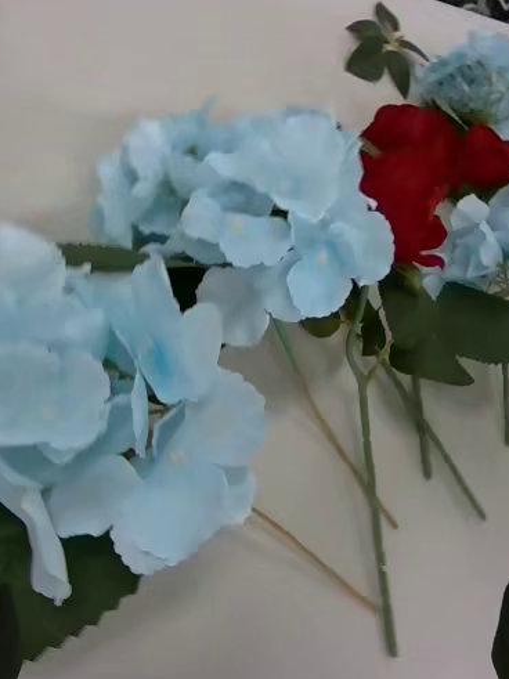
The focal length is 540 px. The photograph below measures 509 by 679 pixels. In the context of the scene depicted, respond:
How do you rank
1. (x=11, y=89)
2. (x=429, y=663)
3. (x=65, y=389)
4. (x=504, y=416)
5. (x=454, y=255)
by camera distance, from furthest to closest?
(x=504, y=416)
(x=454, y=255)
(x=429, y=663)
(x=11, y=89)
(x=65, y=389)

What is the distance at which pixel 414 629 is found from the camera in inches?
13.60

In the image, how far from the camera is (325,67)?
0.496 metres

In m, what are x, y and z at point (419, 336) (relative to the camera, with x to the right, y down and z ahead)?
(0.105, -0.002, 0.344)

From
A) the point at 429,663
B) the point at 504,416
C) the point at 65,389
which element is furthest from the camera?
the point at 504,416

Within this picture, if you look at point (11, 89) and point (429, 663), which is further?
point (429, 663)

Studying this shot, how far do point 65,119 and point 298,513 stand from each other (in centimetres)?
26.6

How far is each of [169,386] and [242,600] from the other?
0.502 ft

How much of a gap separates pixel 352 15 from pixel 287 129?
15.83 inches

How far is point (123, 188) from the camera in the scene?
0.252 metres

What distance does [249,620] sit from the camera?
11.04 inches

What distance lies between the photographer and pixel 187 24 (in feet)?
1.311

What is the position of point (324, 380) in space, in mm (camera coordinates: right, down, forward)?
(47, 28, 367)

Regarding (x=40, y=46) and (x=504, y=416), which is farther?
(x=504, y=416)

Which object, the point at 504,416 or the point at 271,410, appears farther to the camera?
the point at 504,416

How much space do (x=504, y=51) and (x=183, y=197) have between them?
49.8cm

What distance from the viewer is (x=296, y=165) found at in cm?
24.6

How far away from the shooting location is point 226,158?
0.787 feet

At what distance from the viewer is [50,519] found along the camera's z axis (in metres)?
0.187

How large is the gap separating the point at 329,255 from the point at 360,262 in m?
0.015

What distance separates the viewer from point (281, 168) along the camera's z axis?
242 millimetres

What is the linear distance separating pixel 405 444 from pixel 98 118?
302 millimetres

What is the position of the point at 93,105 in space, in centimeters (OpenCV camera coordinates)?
(-9.7, -14.1, 32.4)
